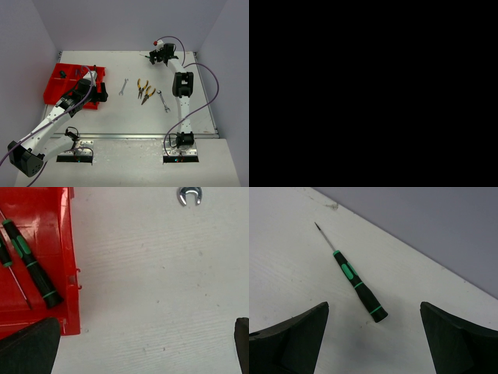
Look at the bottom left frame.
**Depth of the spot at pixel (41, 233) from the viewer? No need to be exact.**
0.32 meters

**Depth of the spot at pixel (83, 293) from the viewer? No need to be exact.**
0.33 meters

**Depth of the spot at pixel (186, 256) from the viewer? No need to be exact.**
0.34 meters

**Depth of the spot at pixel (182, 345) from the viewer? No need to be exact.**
0.34 meters

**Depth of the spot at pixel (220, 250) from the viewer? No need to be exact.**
0.35 meters

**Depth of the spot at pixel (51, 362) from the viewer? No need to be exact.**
0.14 meters

